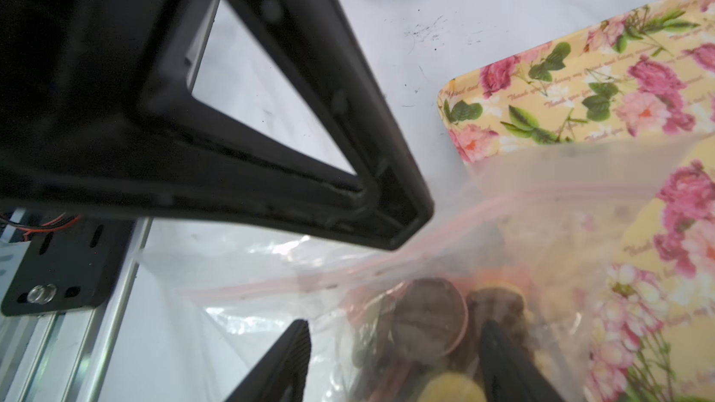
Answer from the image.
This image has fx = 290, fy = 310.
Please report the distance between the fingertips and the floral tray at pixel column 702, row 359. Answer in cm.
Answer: I estimate 15.4 cm.
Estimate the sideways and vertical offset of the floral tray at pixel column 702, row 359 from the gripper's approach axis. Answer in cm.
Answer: Move the gripper 14.5 cm to the right and 4.5 cm down.
